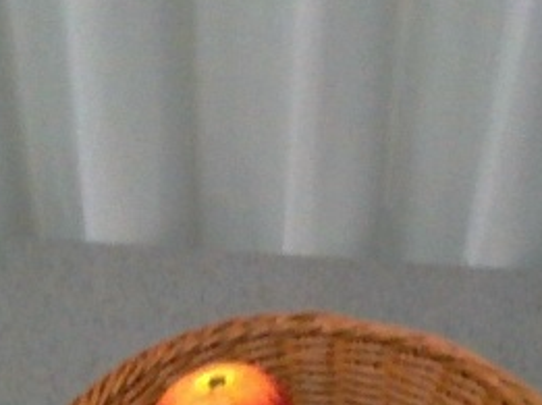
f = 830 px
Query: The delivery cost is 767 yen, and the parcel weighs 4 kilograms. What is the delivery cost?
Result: 767 yen.
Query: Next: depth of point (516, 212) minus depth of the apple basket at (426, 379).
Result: Seen from the camera, point (516, 212) lies further off than the apple basket at (426, 379) by about 217 millimetres.
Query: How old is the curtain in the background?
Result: The photo cannot show that.
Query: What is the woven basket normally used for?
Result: Holding or carrying items.
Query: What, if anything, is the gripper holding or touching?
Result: No gripper is visible, and nothing appears to be held.
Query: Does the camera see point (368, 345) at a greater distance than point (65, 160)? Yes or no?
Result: No
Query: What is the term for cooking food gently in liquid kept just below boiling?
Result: Simmering.
